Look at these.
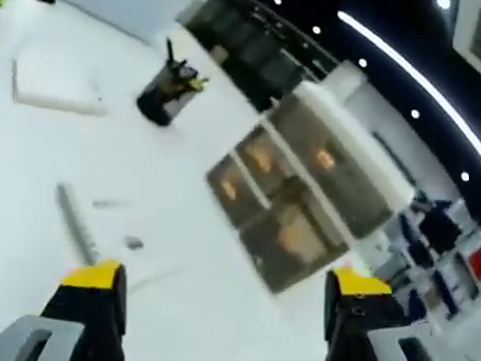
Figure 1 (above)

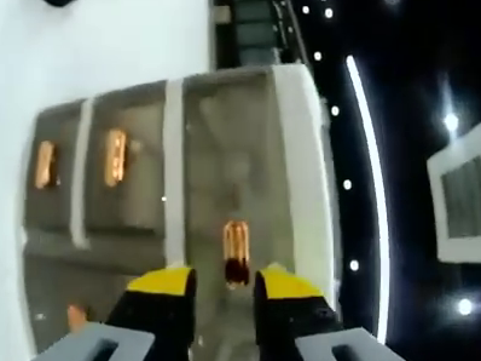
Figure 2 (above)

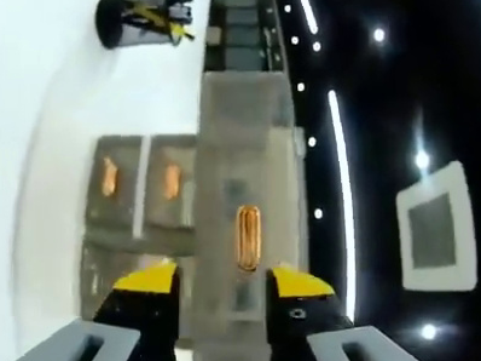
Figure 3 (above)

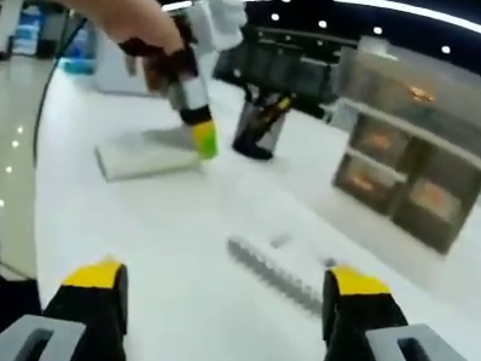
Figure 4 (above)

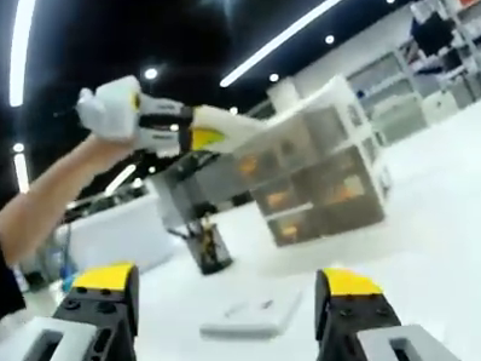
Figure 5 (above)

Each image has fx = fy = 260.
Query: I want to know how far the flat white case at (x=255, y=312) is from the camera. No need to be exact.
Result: Close to 28cm.
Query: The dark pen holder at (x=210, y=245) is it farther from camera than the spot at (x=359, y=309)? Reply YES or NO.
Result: YES
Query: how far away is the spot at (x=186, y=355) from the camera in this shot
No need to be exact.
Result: About 25cm from the camera.
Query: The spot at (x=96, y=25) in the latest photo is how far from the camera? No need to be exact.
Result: I'd say 198cm.
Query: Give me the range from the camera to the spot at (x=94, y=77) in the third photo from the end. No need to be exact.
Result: Maybe 25cm.
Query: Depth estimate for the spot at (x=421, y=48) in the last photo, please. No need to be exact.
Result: Maybe 215cm.
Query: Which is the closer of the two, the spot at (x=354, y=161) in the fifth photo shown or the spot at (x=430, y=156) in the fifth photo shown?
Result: That would be the spot at (x=354, y=161) in the fifth photo shown.
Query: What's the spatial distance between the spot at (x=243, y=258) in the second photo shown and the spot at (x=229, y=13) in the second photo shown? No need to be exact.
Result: Roughly 569cm.
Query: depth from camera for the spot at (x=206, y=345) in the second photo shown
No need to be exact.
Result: About 13cm from the camera.
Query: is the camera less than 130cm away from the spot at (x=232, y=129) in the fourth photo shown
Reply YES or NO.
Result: YES
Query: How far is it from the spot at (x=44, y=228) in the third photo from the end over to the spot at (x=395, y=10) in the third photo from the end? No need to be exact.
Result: That's roughly 346cm.
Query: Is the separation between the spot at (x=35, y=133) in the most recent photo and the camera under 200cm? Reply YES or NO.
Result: NO
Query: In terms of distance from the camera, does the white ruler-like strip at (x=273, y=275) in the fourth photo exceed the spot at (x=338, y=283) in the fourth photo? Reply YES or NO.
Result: YES
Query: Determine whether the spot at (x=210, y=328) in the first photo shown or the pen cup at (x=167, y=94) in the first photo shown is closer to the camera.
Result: I'd say the spot at (x=210, y=328) in the first photo shown.
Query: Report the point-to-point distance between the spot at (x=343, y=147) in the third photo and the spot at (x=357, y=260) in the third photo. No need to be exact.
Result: Close to 168cm.
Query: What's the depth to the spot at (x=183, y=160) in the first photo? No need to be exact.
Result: That's 43cm.
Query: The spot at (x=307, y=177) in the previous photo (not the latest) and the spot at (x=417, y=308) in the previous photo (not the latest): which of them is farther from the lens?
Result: My answer is the spot at (x=307, y=177) in the previous photo (not the latest).
